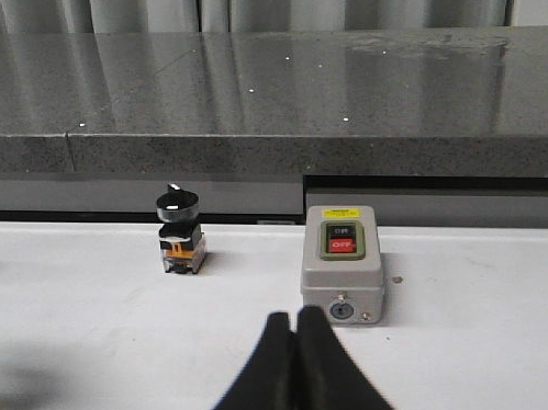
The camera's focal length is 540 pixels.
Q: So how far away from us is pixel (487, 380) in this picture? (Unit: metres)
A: 0.342 metres
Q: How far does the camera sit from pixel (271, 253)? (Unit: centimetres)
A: 49.1 centimetres
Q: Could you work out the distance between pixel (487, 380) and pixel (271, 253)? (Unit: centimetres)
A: 21.4 centimetres
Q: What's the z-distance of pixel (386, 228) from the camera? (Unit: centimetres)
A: 52.1 centimetres
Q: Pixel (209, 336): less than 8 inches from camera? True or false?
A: false
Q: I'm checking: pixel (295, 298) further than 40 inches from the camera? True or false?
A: false
